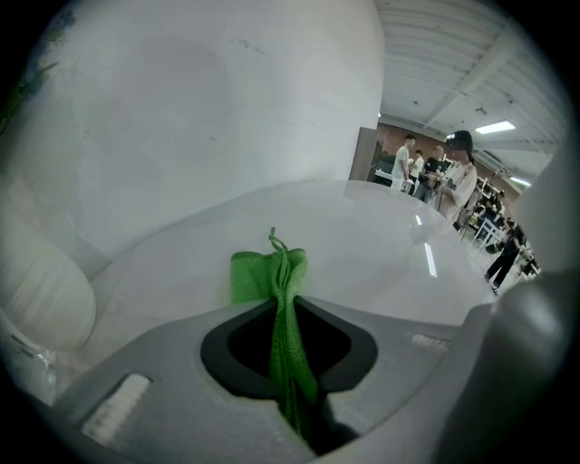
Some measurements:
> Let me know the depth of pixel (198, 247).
Maybe 0.157 metres.
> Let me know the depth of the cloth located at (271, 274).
Maybe 0.112 metres.
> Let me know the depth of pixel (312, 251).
Maybe 0.170 metres.
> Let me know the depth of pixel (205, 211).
Maybe 0.225 metres.
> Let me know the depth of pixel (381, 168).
Maybe 2.725 metres.
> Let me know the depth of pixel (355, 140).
Maybe 0.777 metres.
